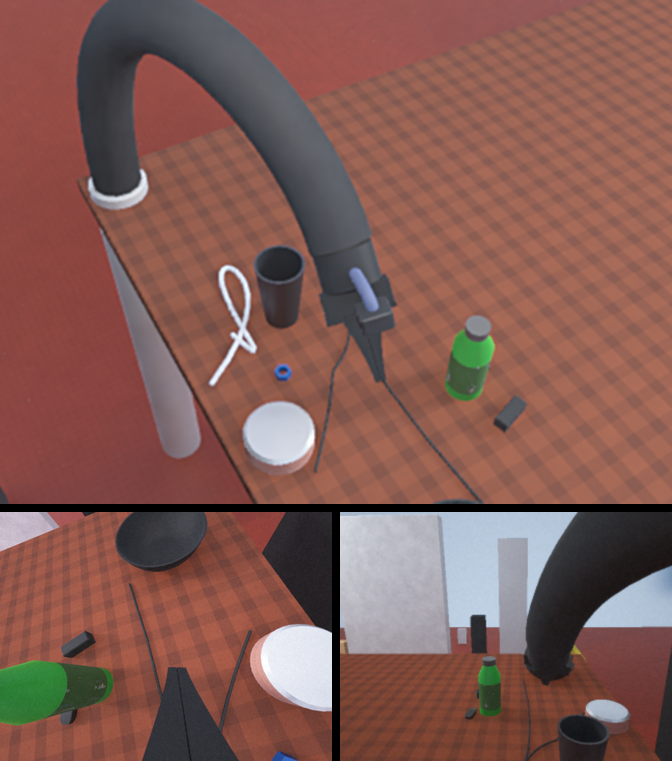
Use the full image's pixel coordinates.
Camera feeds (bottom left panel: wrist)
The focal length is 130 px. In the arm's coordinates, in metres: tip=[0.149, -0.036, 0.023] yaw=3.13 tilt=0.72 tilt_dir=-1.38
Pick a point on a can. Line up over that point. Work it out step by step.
Can: pixel (295, 665)
Going straight down, the gripper lands at: (181, 674)
Gap right in the image: about 0.114 m
Gap up in the image: about 0.008 m
Image right, in the arm's axes = (cos(yaw), sin(yaw)) = (cos(3.13), sin(3.13)) = (-1.000, 0.012)
Image up, in the arm's axes = (-sin(yaw), cos(yaw)) = (-0.012, -1.000)
Move = gap right * image right + gap up * image up = 0.114 * (-1.000, 0.012) + 0.008 * (-0.012, -1.000) = (-0.114, -0.007) m
New position = tip + move = (0.149, -0.036) + (-0.114, -0.007) = (0.035, -0.043) m
Length of the move = sqrt((-0.114)^2 + (-0.007)^2) = 0.114 m
Lined up before moving (within 0.02 m)? 0.114 >= 0.02, so no
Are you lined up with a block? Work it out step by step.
Block: pixel (78, 644)
Going straight down, the gripper lands at: (181, 674)
Gap right in the image: about -0.154 m
Gap up in the image: about 0.041 m
Image right, in the arm's axes = (cos(yaw), sin(yaw)) = (cos(3.13), sin(3.13)) = (-1.000, 0.012)
Image up, in the arm's axes = (-sin(yaw), cos(yaw)) = (-0.012, -1.000)
Move = gap right * image right + gap up * image up = -0.154 * (-1.000, 0.012) + 0.041 * (-0.012, -1.000) = (0.154, -0.043) m
New position = tip + move = (0.149, -0.036) + (0.154, -0.043) = (0.303, -0.079) m
Length of the move = sqrt(0.154^2 + (-0.043)^2) = 0.160 m
Lined up (within 0.02 m)? 0.160 >= 0.02, so no
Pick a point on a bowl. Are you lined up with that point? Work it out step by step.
Bowl: pixel (160, 538)
Going straight down, the gripper lands at: (181, 674)
Gap right in the image: about -0.036 m
Gap up in the image: about 0.255 m
Image right, in the arm's axes = (cos(yaw), sin(yaw)) = (cos(3.13), sin(3.13)) = (-1.000, 0.012)
Image up, in the arm's axes = (-sin(yaw), cos(yaw)) = (-0.012, -1.000)
Move = gap right * image right + gap up * image up = -0.036 * (-1.000, 0.012) + 0.255 * (-0.012, -1.000) = (0.033, -0.255) m
New position = tip + move = (0.149, -0.036) + (0.033, -0.255) = (0.182, -0.291) m
Length of the move = sqrt(0.033^2 + (-0.255)^2) = 0.257 m
Lined up (within 0.02 m)? 0.257 >= 0.02, so no
